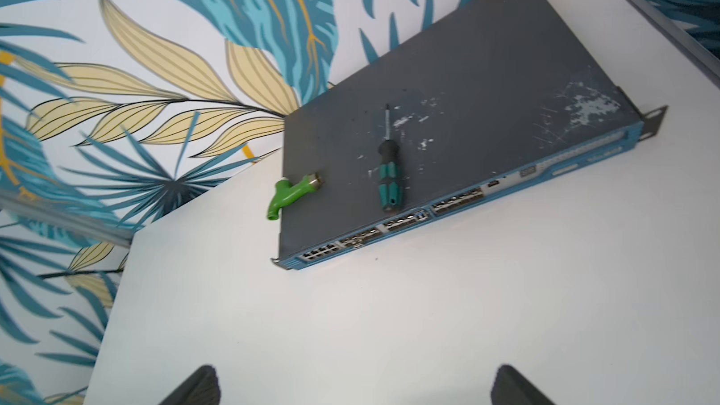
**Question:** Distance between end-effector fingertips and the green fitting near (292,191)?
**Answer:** Roughly 38.8 centimetres.

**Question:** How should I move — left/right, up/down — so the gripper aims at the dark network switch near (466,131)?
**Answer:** The offset is 13.5 centimetres right and 0.3 centimetres up.

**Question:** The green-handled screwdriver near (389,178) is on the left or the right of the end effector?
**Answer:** Right, no doubt.

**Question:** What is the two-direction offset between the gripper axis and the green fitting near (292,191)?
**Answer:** To line the gripper up with the green fitting near (292,191) in its own frame, it should move 9.8 centimetres left and 9.7 centimetres down.

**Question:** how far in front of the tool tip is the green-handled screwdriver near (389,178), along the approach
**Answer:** 27.9 centimetres.

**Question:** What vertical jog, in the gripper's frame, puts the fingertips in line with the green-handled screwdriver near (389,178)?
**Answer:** The TCP, moving up or down in the end effector's frame to center on the green-handled screwdriver near (389,178), needs to go 4.4 centimetres down.

